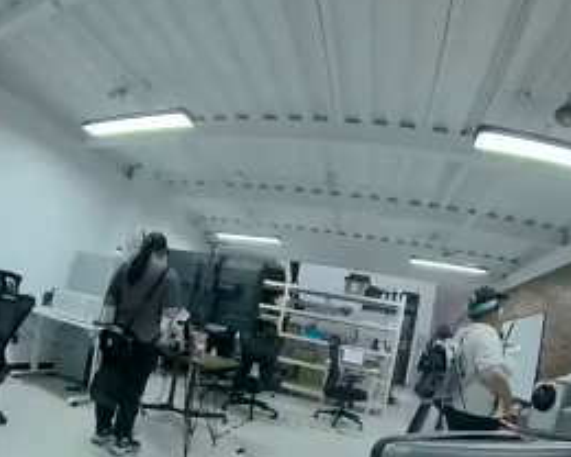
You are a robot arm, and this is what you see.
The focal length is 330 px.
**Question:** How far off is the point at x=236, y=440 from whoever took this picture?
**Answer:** roughly 244 centimeters

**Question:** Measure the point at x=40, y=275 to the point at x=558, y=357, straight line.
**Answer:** roughly 573 centimeters

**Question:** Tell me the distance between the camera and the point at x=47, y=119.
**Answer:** roughly 310 centimeters

